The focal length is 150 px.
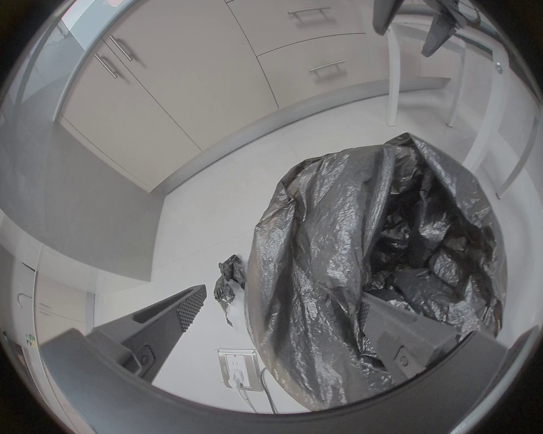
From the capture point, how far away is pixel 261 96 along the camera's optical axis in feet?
1.481

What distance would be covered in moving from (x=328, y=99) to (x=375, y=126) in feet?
0.842

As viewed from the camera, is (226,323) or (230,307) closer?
(230,307)

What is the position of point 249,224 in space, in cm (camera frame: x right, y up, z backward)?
(-6.8, -2.1, -44.9)

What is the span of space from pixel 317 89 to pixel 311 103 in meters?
0.090

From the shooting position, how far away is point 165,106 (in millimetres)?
379

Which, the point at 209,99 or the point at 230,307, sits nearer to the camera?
the point at 230,307

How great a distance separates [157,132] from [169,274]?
0.570 meters

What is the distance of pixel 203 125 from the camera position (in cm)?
49.0

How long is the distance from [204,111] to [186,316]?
0.626 metres

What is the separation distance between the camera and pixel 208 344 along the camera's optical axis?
31.5cm

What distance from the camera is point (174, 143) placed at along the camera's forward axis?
0.510 meters

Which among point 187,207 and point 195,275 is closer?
point 195,275

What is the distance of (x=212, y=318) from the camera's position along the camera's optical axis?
1.146 feet

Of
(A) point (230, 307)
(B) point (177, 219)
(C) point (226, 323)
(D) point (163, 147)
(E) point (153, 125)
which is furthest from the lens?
(B) point (177, 219)

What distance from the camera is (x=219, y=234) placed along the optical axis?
0.477 m

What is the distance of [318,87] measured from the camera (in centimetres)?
44.7

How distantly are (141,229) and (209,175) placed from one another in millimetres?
431

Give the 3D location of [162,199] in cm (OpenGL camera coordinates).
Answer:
(-65.1, 11.0, -74.9)

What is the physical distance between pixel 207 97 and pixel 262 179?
370 mm

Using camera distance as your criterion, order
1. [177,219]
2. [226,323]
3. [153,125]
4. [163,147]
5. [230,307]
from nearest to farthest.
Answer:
1. [230,307]
2. [226,323]
3. [153,125]
4. [163,147]
5. [177,219]

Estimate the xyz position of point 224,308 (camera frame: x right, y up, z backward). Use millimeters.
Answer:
(-101, -196, -275)

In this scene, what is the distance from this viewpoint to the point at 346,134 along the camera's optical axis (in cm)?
47.0
